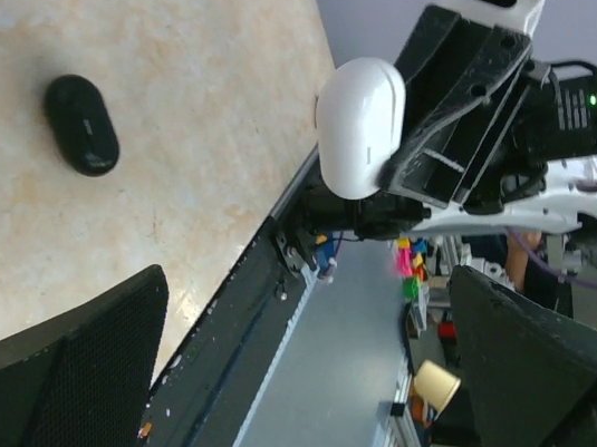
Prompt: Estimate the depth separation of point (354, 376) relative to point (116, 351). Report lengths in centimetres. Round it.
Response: 63 cm

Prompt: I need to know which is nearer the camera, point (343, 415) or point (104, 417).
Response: Point (104, 417)

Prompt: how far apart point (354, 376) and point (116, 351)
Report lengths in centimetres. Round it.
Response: 67 cm

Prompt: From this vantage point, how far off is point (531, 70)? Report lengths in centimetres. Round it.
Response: 26 cm

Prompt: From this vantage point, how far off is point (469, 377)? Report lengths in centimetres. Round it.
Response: 13 cm

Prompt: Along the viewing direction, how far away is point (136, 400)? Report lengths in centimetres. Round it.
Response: 12 cm

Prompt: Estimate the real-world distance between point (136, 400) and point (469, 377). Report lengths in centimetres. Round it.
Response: 9 cm

